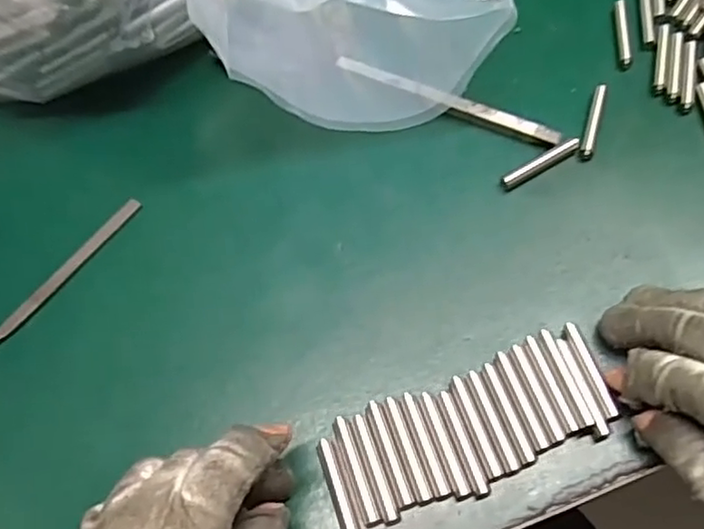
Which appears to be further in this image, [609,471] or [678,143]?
[678,143]

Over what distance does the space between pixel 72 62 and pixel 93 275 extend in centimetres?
11.4

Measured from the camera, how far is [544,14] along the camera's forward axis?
0.394 metres

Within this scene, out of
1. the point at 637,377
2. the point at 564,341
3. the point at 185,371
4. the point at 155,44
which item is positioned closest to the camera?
the point at 637,377

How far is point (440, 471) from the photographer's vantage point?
271mm

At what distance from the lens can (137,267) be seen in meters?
0.348

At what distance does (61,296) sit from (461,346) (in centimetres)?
20.3

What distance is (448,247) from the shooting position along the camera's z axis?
328 millimetres

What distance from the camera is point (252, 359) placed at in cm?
31.8

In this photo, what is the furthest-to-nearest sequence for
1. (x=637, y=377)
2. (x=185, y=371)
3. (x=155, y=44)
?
(x=155, y=44) → (x=185, y=371) → (x=637, y=377)

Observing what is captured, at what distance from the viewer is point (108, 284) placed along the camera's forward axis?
1.130 ft

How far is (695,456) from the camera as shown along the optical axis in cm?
23.8

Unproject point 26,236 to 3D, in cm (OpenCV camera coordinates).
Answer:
(-17.6, -1.4, 37.7)

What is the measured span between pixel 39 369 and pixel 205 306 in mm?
82

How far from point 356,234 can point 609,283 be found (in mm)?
132

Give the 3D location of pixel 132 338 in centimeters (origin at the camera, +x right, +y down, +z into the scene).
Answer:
(-10.8, 3.8, 33.3)

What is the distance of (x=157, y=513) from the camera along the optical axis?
0.222m

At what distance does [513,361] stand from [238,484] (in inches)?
5.29

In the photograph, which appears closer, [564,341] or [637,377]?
[637,377]

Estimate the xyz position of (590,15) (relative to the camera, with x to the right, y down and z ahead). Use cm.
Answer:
(14.7, -15.3, 38.9)

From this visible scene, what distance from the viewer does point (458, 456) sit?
27.2cm

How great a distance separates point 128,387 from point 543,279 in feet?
0.688

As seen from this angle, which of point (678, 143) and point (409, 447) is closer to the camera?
point (409, 447)
